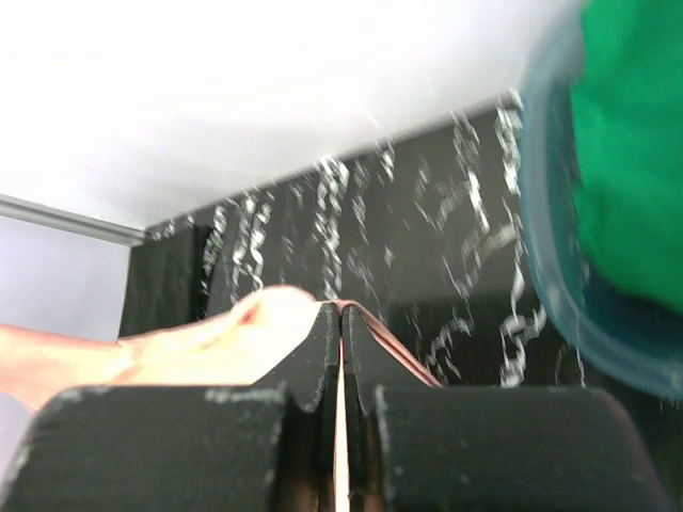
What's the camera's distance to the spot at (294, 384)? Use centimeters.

It's 8.0 centimeters away.

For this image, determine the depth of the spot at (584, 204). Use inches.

The depth is 10.4 inches.

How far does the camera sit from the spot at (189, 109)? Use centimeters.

Close to 42.2 centimeters.

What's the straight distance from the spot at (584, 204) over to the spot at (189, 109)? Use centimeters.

Best guess: 36.8 centimeters.

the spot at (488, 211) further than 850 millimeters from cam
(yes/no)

No

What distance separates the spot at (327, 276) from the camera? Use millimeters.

It's 470 millimeters away.

